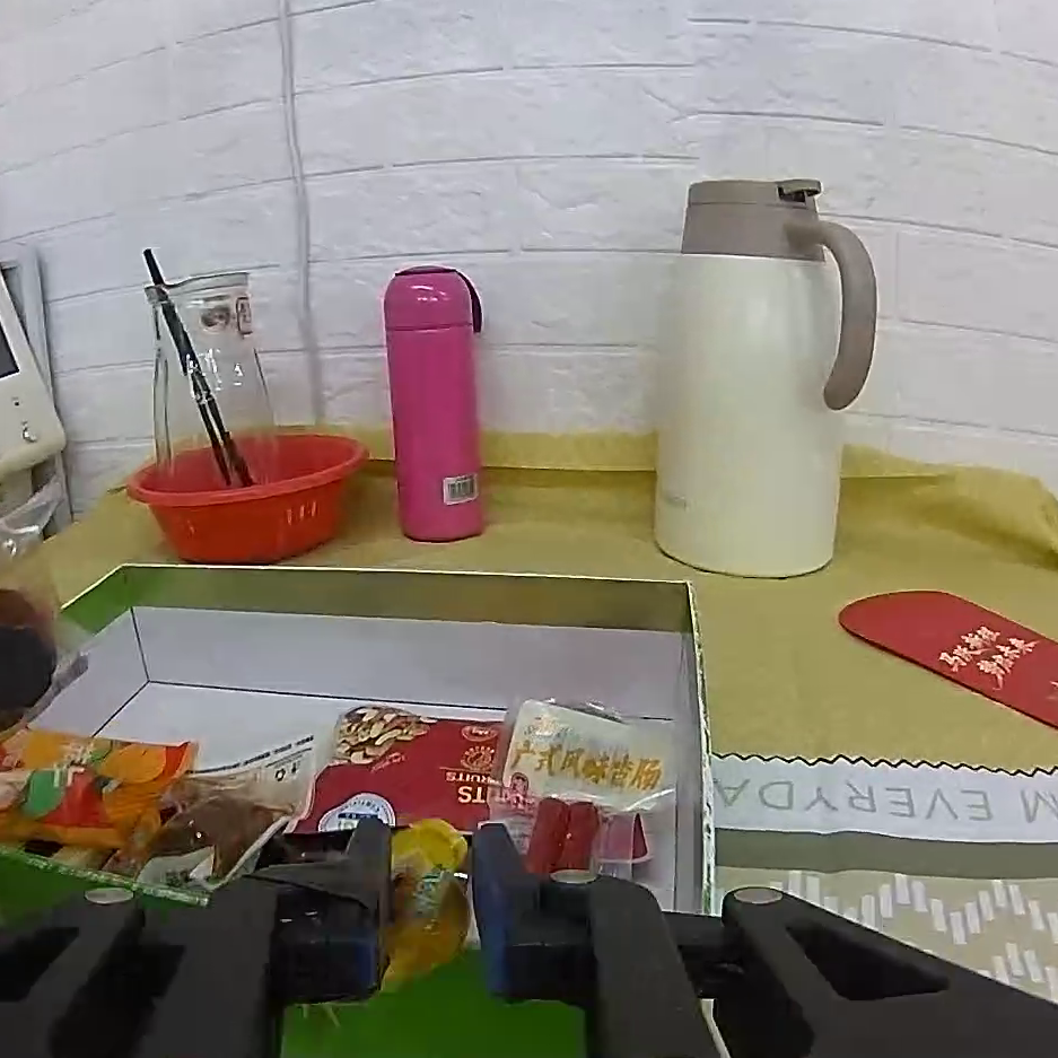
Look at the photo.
Pick the item nearer the photo's left edge: the small yellow packet at (427, 915) or the white jug?
a. the small yellow packet
b. the white jug
=> a
With col = 1 - int(2 * x / width), which index would the red envelope get, column 1 or column 0?
a. column 0
b. column 1
=> a
If this photo were rotated a full 360 degrees, would the red envelope end up to the left or right of the small yellow packet at (427, 915)?
a. right
b. left
=> a
If this photo were converted to a disparity image with closer points shown lighter, which would be lighter, the sausage packet at (585, 768) or the pink bottle at (433, 407)?
a. the sausage packet
b. the pink bottle
=> a
A person stands in front of the camera, facing it. Which of their hands, left or right, is farther from the orange packet at (60, 785)?
a. left
b. right
=> a
Sweeping your eyes across the image from right to left, which do you reach first, the white jug or the sausage packet at (585, 768)?
a. the sausage packet
b. the white jug
=> b
